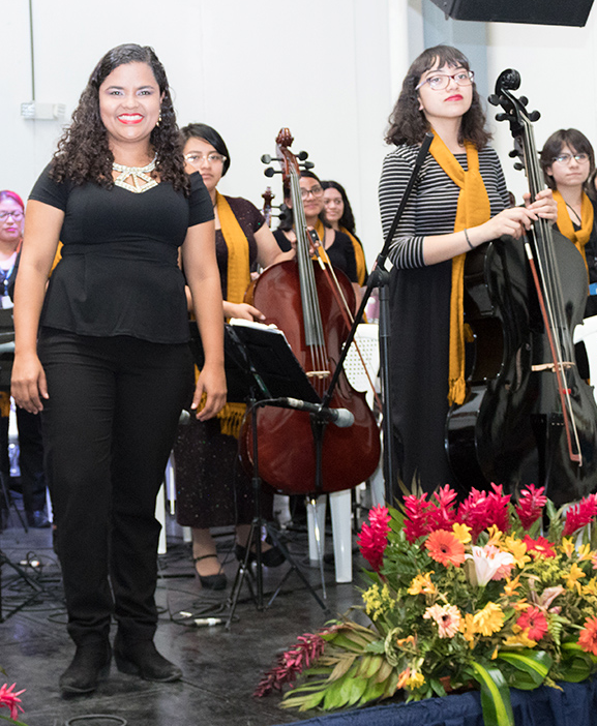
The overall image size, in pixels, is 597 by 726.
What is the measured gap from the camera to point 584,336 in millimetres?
2644

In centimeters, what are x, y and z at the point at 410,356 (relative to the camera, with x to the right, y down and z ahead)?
(28, -2, 234)

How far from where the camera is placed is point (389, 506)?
1.78m

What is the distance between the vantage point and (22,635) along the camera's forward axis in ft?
7.92

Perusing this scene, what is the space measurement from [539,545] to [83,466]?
3.03 ft

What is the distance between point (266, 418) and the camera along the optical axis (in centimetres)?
253

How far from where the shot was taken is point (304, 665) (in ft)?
5.17

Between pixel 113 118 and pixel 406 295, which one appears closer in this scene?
pixel 113 118

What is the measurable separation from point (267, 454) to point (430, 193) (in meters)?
0.81

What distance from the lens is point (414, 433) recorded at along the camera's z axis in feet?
7.65

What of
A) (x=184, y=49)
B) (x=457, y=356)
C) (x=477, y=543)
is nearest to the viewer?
(x=477, y=543)

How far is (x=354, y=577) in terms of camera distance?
116 inches

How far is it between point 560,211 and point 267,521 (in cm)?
149

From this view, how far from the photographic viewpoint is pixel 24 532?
13.9 ft

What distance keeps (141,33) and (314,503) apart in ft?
14.6

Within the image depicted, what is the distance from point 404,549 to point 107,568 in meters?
0.75

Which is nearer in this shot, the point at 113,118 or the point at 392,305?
the point at 113,118

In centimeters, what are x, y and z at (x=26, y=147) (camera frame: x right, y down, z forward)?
(-172, -137, 593)

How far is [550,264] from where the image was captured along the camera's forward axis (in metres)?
2.29

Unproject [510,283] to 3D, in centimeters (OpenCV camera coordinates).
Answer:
(51, -19, 226)

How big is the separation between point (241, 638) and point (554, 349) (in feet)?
3.39

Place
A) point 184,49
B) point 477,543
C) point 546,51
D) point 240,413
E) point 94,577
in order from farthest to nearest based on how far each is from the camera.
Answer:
point 184,49 > point 546,51 > point 240,413 > point 94,577 > point 477,543

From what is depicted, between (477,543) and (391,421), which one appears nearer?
(477,543)
